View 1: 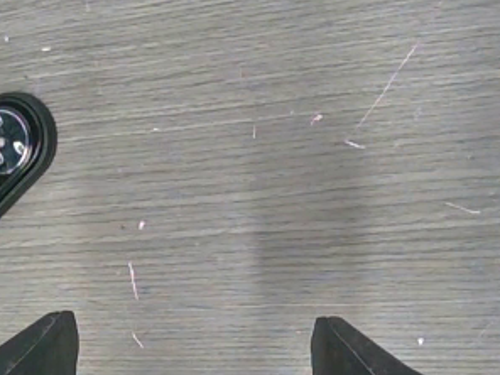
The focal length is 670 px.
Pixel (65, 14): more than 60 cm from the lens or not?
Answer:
No
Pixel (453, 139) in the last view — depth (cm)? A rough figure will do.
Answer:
26 cm
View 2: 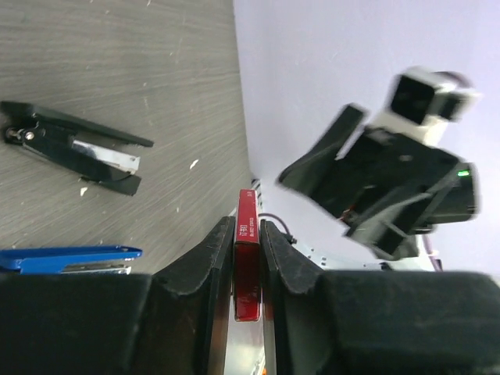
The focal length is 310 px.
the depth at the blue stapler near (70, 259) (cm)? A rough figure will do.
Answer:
27 cm
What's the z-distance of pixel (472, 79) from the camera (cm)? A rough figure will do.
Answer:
65 cm
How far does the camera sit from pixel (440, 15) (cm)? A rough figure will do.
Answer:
62 cm
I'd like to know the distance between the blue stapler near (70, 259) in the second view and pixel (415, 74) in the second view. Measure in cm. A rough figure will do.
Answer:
35 cm
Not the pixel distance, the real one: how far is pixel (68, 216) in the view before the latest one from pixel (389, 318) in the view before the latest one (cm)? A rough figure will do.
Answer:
15 cm
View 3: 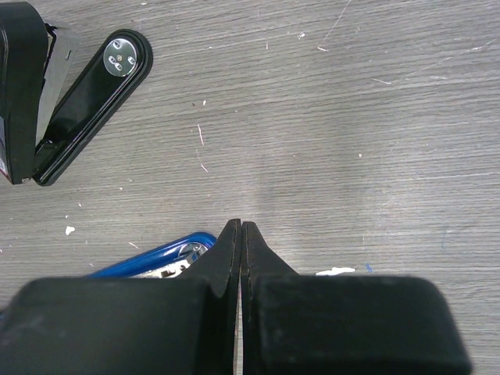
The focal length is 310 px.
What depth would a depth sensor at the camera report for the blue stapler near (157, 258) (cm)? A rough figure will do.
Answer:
26 cm
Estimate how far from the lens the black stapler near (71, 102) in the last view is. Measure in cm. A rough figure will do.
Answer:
25 cm
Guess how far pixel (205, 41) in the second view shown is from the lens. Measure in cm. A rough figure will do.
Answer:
57 cm
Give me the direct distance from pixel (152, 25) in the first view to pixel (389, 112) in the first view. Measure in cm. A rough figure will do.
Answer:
11 cm
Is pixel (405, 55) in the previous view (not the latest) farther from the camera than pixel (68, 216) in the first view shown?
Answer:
Yes
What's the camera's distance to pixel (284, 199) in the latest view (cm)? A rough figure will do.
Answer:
24 cm
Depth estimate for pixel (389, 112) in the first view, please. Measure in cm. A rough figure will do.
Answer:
26 cm
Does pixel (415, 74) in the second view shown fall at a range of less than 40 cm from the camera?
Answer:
Yes
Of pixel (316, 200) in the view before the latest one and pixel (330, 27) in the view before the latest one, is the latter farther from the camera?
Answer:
Yes
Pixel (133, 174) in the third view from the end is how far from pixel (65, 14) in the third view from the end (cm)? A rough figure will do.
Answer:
8 cm
